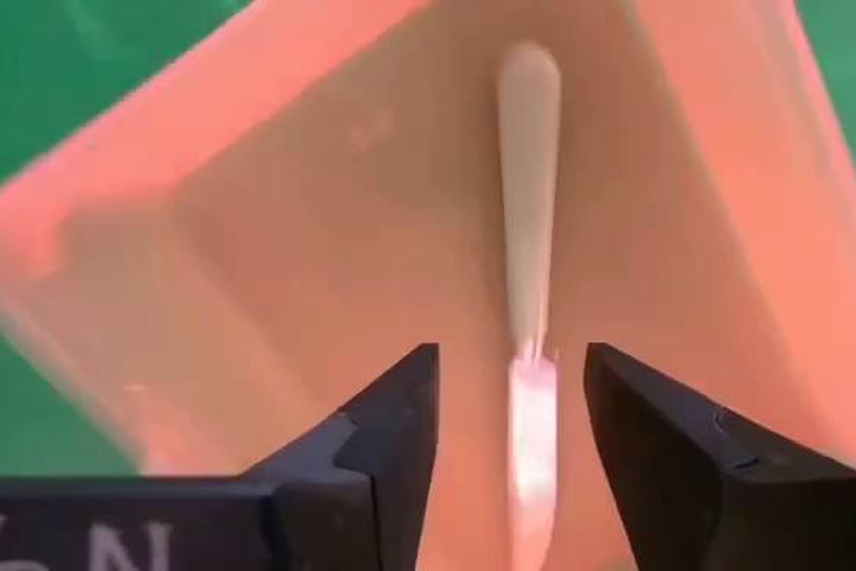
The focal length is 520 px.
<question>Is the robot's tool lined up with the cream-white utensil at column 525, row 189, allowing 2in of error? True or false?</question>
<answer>true</answer>
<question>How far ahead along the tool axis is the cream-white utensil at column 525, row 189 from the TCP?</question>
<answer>Roughly 3.2in ahead of the tips.</answer>
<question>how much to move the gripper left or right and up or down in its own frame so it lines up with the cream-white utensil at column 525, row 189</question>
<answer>The gripper should go 0.2in right and 1.0in up.</answer>
